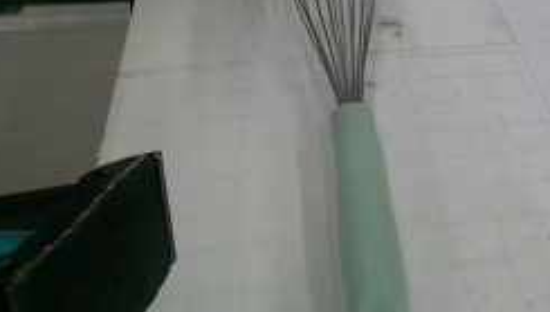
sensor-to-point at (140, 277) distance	8.3cm.
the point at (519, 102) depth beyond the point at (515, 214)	4.2cm.
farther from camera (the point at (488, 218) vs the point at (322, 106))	The point at (322, 106).
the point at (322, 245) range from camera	22.4cm.
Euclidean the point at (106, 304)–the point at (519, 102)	25.7cm.
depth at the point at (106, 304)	7.4cm.
